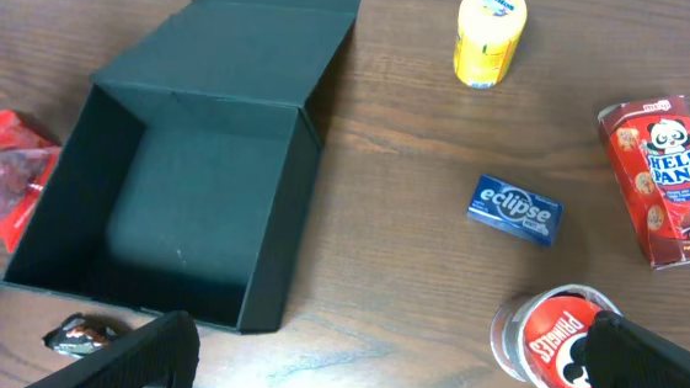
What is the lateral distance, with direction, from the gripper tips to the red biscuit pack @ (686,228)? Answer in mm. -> 234 mm right
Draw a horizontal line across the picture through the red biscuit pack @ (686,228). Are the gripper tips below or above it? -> below
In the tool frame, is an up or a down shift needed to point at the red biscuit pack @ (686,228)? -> down
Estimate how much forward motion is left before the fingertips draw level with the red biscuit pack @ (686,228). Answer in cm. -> 20.5 cm
